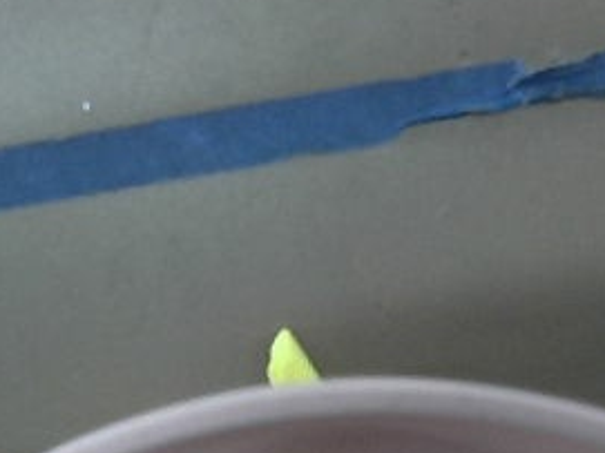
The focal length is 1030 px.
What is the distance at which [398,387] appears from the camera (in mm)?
87

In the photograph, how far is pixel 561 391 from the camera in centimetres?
16.8

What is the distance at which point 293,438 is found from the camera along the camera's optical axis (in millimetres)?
142

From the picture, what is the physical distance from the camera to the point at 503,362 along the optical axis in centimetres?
16.7

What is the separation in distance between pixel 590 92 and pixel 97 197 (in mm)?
80

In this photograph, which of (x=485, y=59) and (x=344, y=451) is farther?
(x=485, y=59)

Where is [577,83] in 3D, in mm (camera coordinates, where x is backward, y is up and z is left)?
(-168, 22, -43)

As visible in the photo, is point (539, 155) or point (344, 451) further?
point (539, 155)

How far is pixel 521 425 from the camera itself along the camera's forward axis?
0.10m

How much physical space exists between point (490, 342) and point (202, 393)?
0.05 meters

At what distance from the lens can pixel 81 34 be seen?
16.8cm

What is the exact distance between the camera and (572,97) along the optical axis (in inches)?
6.63

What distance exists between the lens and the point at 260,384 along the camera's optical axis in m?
0.17

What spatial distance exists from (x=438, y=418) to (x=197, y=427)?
2.4cm

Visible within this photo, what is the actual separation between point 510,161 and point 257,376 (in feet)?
0.17

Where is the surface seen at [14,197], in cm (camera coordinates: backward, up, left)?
(-16.7, 0.5, 4.7)

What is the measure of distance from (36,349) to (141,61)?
50 mm

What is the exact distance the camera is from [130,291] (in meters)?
0.17

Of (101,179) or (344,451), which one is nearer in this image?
(344,451)

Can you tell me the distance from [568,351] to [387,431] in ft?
0.14

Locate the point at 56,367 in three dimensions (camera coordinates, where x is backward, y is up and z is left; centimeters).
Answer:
(-16.6, -2.3, 4.0)
